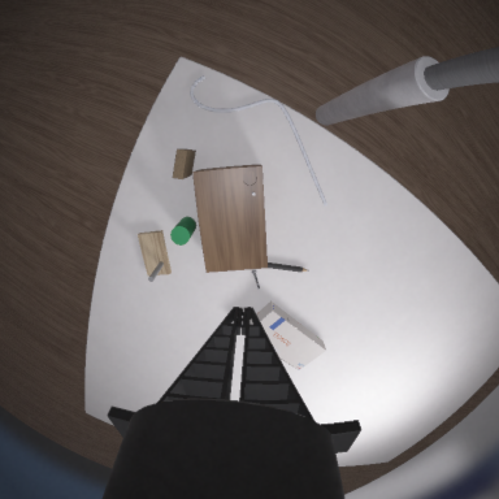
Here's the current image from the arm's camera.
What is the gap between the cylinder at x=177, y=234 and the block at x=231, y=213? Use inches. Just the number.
0.6

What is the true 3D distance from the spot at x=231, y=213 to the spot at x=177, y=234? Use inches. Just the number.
3.4

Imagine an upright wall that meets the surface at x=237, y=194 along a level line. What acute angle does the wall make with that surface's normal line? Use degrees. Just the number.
0

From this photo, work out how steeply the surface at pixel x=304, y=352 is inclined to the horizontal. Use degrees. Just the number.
0

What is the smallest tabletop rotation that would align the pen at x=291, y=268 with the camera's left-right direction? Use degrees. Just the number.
9

